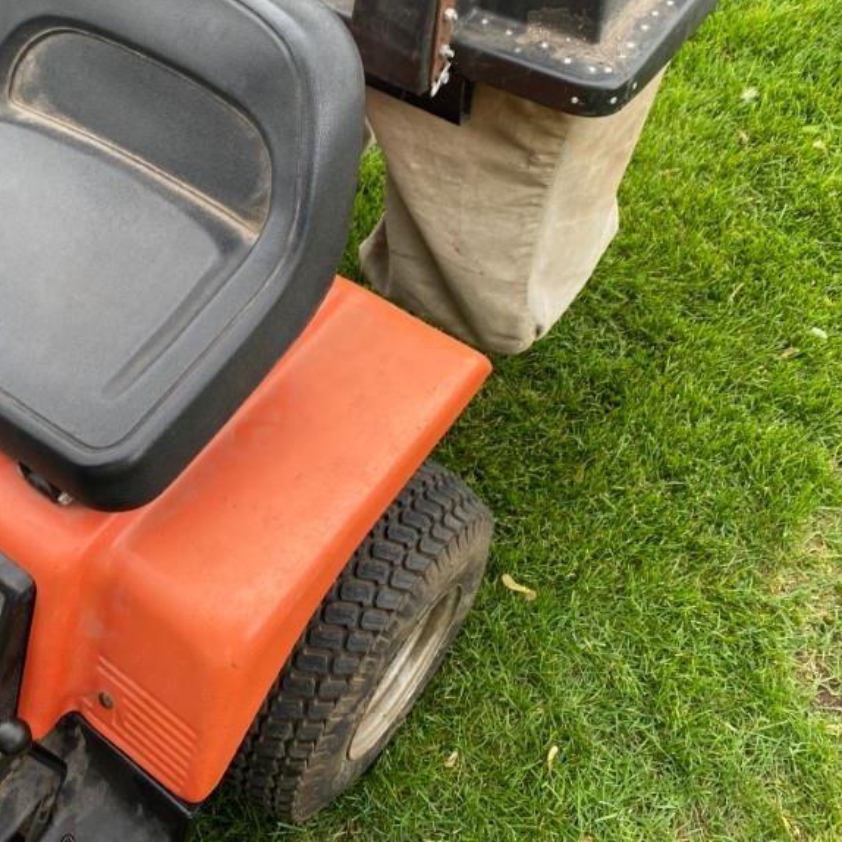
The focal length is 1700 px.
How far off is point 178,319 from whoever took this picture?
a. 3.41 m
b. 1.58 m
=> b. 1.58 m
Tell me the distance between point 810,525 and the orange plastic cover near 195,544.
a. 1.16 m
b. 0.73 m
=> a. 1.16 m
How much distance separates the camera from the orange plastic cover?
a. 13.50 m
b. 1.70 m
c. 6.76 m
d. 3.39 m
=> b. 1.70 m
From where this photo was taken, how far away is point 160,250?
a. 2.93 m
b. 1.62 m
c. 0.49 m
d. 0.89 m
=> b. 1.62 m
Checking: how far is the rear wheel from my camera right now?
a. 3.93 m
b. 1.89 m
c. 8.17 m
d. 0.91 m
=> b. 1.89 m
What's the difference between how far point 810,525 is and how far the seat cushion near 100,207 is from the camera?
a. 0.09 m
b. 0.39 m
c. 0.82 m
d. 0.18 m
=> c. 0.82 m
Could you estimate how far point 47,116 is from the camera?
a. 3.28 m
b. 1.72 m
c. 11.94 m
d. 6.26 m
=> b. 1.72 m
